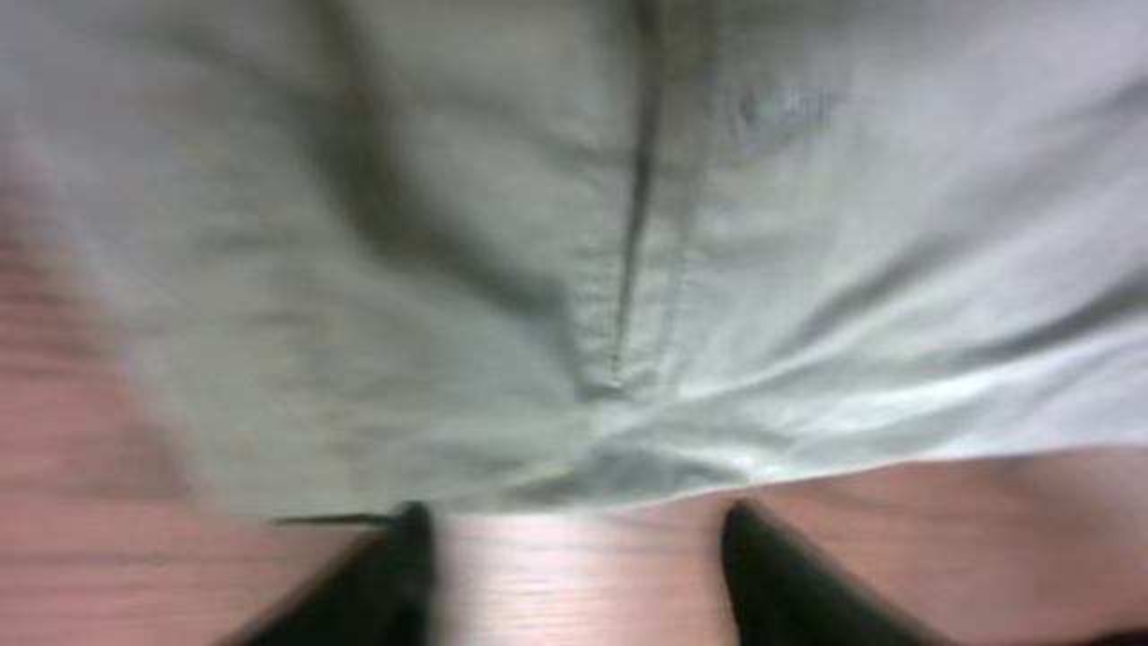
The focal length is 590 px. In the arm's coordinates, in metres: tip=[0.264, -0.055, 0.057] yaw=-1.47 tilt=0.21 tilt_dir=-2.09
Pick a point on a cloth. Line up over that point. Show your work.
Cloth: at (524, 253)
Where the gripper would land: (529, 306)
Error right in the picture: about 0.000 m
Error up in the picture: about 0.016 m
Picture right, in the arm's axes = (cos(yaw), sin(yaw)) = (cos(-1.47), sin(-1.47)) = (0.101, -0.995)
Picture up, in the arm's axes = (-sin(yaw), cos(yaw)) = (0.995, 0.101)
Move = error right * picture right + error up * picture up = 0.000 * (0.101, -0.995) + 0.016 * (0.995, 0.101) = (0.016, 0.002) m
New position = tip + move = (0.264, -0.055) + (0.016, 0.002) = (0.280, -0.053) m
Distance to move = sqrt(0.016^2 + 0.002^2) = 0.016 m
Lined up to begin with (within 0.02 m)? 0.016 < 0.02, so yes
